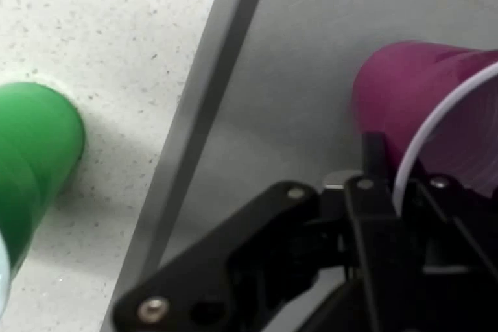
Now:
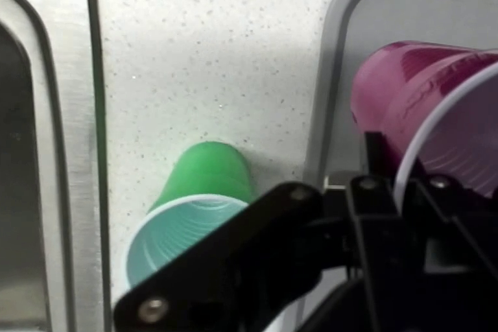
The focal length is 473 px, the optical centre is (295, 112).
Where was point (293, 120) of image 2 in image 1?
[165, 89]
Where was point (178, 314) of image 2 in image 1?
on the gripper
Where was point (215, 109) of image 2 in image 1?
[55, 41]
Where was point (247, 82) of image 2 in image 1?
[108, 14]
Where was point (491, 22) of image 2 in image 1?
[474, 31]
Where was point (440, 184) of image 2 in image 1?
on the gripper
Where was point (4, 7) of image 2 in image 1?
out of view
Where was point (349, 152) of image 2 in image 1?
[234, 155]
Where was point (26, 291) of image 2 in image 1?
out of view
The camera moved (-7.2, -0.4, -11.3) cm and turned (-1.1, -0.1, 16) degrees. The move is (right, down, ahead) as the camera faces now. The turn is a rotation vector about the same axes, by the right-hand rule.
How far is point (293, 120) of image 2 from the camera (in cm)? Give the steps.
Match in image 1: (165, 89)
Lens distortion: small
Without the rotation = (165, 89) rotated by (1.1, 0.1, -16) degrees = (163, 117)
Shift in x = 163 - 293 = -130 px
Pixels from centre = 163 - 295 = -132 px
Depth = (focal length * move right - pixels from centre * move ahead) / shift = (473 * (-7.2) - (-132) * (-11.3)) / (-130) = (-3405.6 - 1491.6) / (-130) = -4897.2 / (-130) = 37.7 cm
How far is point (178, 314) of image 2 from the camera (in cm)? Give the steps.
Match in image 1: it moves with the camera, so can't triangulate
Depth by eye: about 8.3 cm
